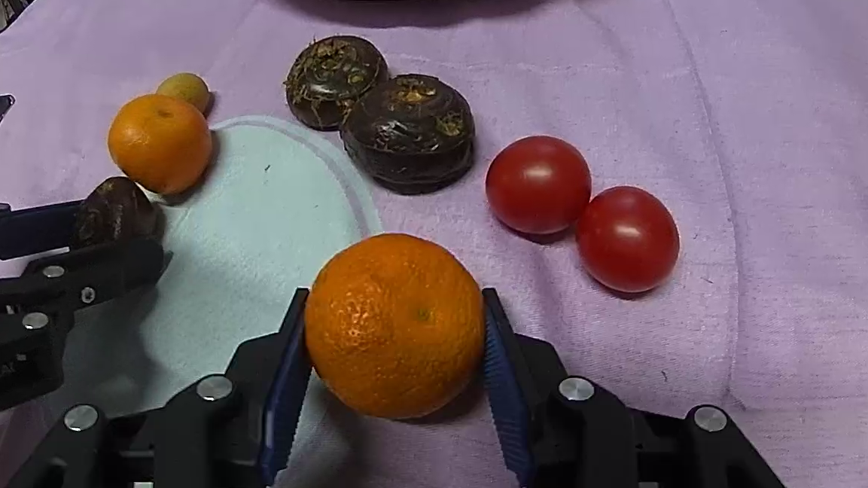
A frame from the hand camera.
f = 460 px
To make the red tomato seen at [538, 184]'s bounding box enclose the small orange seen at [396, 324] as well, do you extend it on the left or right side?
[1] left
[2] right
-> [1] left
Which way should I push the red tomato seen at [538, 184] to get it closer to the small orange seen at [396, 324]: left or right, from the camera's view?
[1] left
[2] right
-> [1] left
